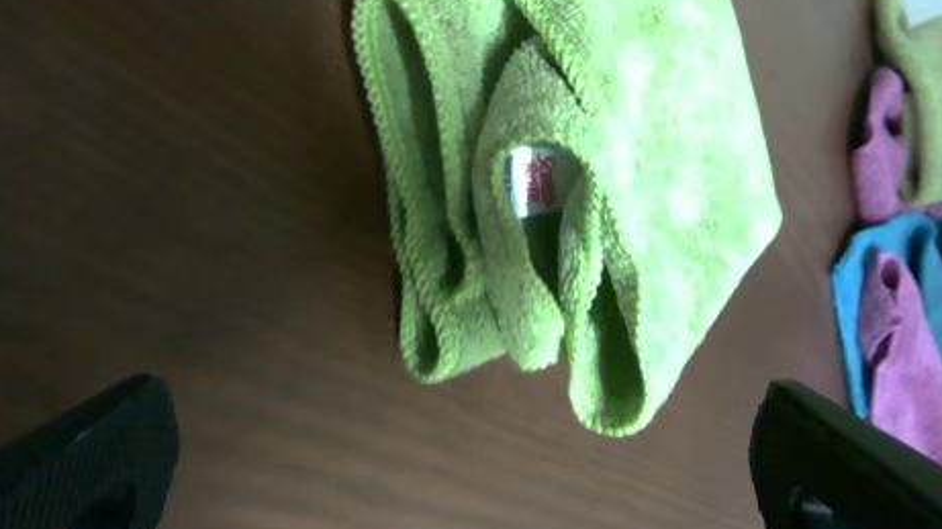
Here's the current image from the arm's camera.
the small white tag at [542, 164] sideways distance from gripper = right by 2.0 centimeters
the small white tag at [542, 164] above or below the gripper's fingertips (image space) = above
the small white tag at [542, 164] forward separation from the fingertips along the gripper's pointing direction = 6.5 centimeters
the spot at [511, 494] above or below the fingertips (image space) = below
